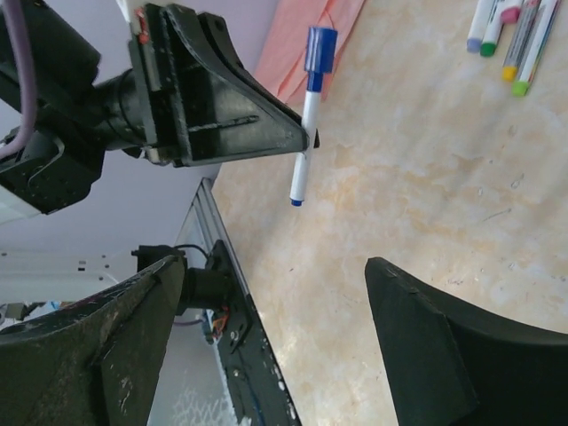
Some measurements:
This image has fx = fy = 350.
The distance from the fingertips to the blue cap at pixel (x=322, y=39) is 12.4 cm.
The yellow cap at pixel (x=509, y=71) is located 22.7 cm from the end effector's fingertips.
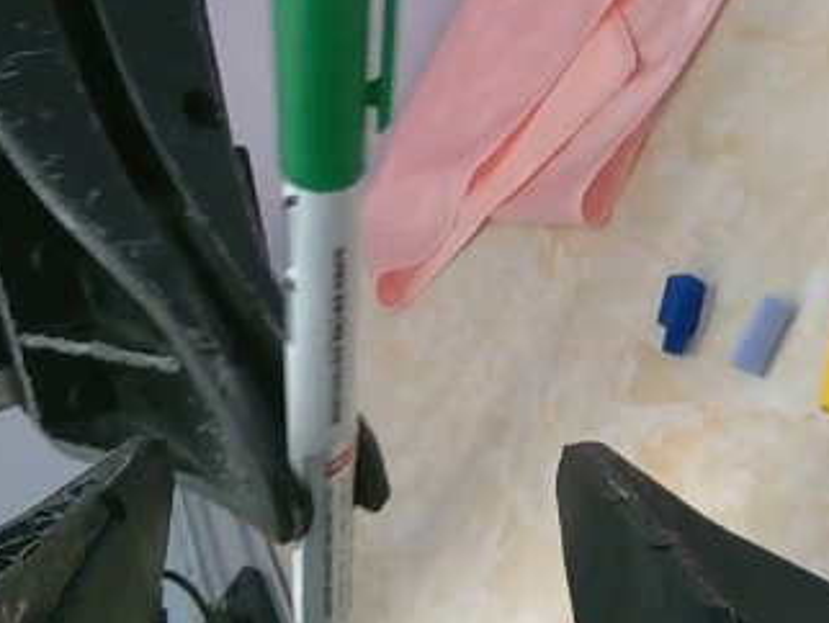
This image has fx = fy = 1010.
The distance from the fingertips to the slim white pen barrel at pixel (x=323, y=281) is 3.2 cm.
